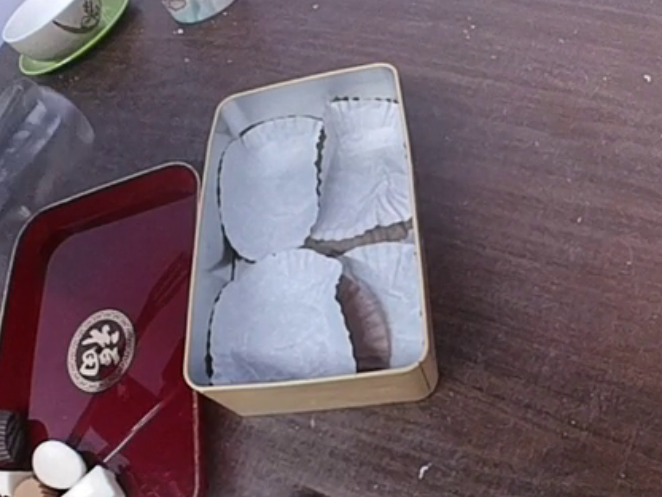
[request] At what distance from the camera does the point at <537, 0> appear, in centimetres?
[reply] 38.5 centimeters from the camera.
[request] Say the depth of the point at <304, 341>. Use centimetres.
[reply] Around 27.4 centimeters.
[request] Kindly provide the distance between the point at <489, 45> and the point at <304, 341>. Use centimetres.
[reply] I get 25.4 centimeters.
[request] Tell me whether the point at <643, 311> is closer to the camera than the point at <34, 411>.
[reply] yes
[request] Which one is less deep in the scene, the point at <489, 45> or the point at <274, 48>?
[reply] The nearer one is the point at <489, 45>.
